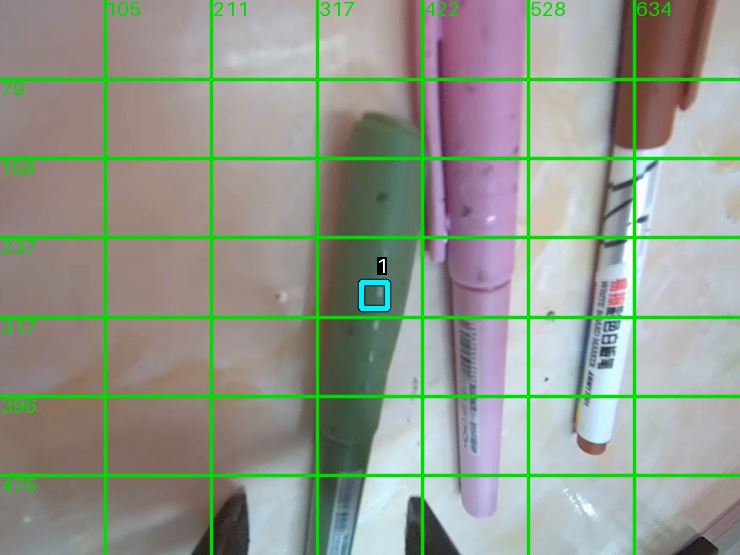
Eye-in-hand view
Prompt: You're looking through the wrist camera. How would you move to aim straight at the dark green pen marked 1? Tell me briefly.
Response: Jog 0.010m to the right and 0.050m up.

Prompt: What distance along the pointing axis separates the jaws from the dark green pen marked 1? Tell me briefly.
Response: Looks like 0.005m.

